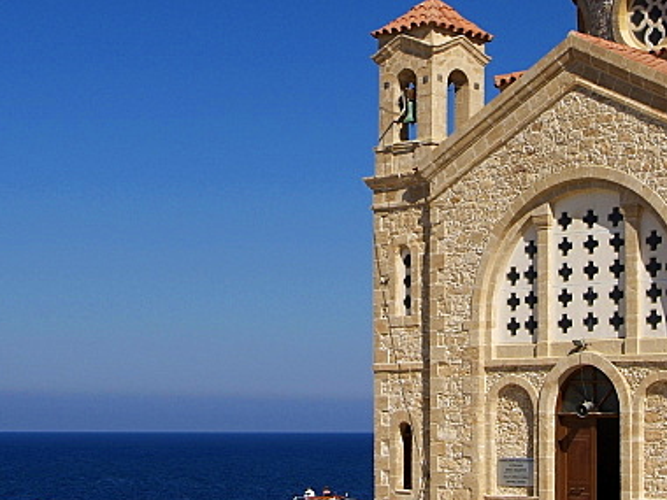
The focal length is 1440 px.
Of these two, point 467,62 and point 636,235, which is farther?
point 467,62

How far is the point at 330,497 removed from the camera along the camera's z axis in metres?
54.7

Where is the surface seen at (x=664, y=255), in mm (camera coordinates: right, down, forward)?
(4804, 62, 20657)

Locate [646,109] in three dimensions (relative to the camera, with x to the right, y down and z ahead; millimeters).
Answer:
(4558, -2065, 20798)

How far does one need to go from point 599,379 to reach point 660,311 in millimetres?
1478

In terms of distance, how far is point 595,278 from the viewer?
21491 millimetres

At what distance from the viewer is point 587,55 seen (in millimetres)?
21597

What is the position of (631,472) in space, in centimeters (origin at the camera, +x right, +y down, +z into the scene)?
(428, 322, 2042)

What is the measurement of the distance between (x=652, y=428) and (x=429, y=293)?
4928 mm

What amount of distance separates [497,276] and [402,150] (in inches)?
131

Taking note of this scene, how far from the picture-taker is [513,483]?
2209 centimetres

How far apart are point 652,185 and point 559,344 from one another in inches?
112

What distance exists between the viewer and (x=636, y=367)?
67.9ft

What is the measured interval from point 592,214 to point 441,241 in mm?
2951

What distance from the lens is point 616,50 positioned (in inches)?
839

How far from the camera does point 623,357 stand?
20.8 metres

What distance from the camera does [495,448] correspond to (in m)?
22.4

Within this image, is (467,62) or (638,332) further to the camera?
(467,62)

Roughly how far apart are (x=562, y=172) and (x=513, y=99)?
154 cm

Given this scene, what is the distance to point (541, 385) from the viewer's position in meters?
21.8
